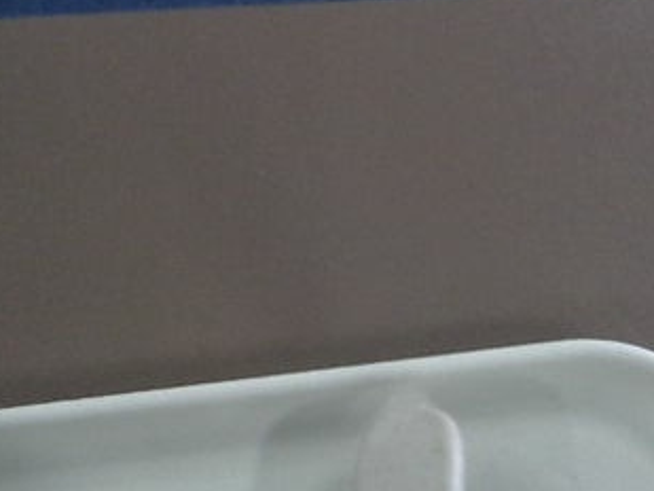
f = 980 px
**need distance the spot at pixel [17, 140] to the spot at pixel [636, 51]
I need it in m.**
0.13 metres

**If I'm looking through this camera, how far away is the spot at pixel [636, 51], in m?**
0.20 metres

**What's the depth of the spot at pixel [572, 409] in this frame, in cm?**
18 centimetres

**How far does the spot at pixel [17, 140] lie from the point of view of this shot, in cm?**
19 centimetres

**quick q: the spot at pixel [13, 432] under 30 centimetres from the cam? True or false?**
true

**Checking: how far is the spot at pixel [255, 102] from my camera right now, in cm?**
20 centimetres

